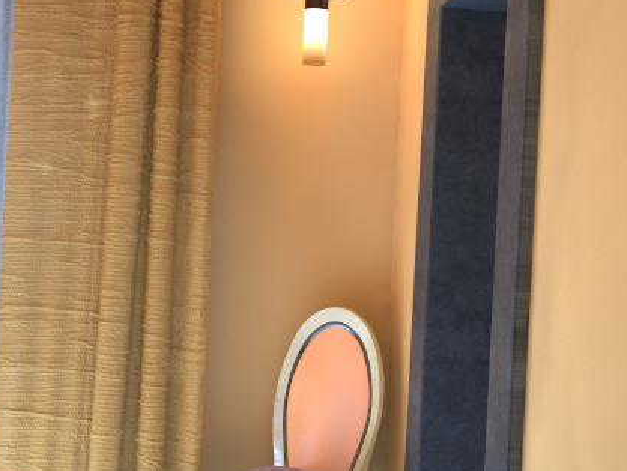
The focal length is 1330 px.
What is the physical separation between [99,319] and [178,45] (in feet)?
3.37

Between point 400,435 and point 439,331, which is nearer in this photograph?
point 439,331

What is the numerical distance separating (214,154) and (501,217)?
171cm

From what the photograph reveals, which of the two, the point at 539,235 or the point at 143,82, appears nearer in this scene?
the point at 539,235

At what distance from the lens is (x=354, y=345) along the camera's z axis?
16.0 ft

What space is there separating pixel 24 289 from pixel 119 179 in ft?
1.73

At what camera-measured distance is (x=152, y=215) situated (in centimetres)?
482

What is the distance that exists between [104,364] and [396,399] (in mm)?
1079

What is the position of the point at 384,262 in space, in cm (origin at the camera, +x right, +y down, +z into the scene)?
(27, 10, 512)

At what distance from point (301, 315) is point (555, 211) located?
2.11 meters

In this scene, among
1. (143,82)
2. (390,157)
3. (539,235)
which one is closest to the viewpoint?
(539,235)

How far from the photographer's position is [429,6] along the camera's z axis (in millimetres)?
4520

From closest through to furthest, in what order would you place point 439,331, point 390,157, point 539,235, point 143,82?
point 539,235
point 439,331
point 143,82
point 390,157

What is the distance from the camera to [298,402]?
16.1 ft

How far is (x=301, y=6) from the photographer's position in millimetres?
5102

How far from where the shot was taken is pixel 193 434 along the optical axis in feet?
15.8

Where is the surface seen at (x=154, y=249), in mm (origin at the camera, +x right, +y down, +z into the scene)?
(-574, 49, 4806)

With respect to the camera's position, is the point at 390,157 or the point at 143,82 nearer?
the point at 143,82

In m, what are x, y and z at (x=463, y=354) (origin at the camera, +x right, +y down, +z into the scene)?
(0.49, 0.39, 4.33)

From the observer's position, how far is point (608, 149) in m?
2.75

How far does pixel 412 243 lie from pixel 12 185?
1.46 meters

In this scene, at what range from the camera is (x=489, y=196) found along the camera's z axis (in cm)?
435

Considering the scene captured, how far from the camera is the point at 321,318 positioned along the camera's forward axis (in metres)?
4.94
